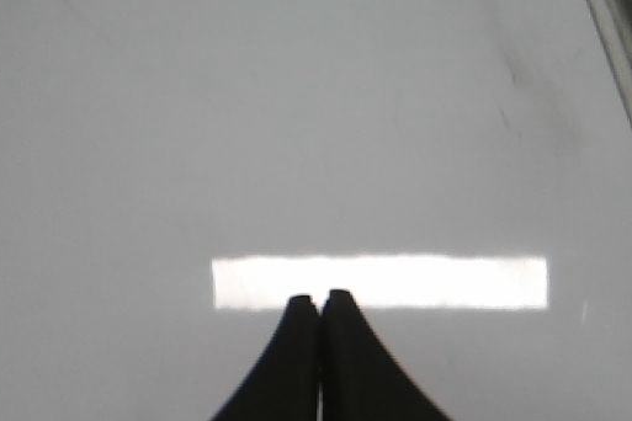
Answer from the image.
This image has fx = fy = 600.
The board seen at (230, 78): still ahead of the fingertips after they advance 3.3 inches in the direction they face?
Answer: Yes
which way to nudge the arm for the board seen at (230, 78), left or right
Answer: Left
